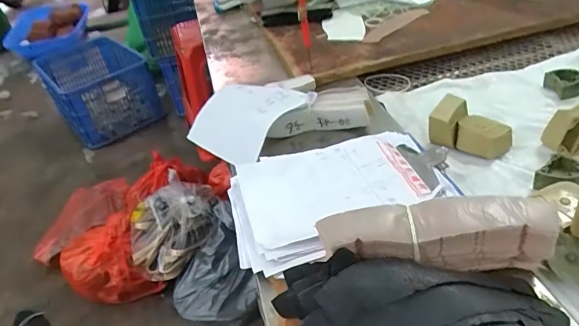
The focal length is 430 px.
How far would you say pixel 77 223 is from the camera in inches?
59.41

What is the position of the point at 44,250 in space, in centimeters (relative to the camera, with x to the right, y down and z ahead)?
(-81.4, 29.1, 141.7)

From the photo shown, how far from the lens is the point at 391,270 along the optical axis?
32.6 centimetres

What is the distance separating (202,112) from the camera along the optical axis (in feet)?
1.963

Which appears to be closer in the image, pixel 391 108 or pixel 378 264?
pixel 378 264

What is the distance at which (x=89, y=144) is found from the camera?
82.57 inches

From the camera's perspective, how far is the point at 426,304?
1.015 ft

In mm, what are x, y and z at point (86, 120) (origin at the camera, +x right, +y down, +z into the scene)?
(-960, -202, 2016)

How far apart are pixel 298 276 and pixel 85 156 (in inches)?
79.60

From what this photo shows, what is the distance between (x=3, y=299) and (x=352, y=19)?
1.394m

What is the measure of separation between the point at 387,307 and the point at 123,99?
6.588 ft

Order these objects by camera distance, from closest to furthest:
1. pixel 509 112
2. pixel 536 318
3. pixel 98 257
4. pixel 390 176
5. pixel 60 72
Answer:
pixel 536 318, pixel 390 176, pixel 509 112, pixel 98 257, pixel 60 72

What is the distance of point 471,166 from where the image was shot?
51.5 centimetres

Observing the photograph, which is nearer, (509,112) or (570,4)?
(509,112)

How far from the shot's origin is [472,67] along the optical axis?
28.37 inches

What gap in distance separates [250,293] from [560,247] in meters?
0.919

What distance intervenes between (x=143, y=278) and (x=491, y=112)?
106.5cm

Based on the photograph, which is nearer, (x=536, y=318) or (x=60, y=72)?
(x=536, y=318)

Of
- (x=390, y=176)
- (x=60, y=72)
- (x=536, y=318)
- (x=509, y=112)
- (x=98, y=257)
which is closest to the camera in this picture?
(x=536, y=318)

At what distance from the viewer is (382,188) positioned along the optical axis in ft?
1.500

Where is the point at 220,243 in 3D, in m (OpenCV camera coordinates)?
(-0.200, 0.233, 1.227)

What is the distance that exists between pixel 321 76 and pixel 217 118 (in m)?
0.204

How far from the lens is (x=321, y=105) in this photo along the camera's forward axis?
0.573m
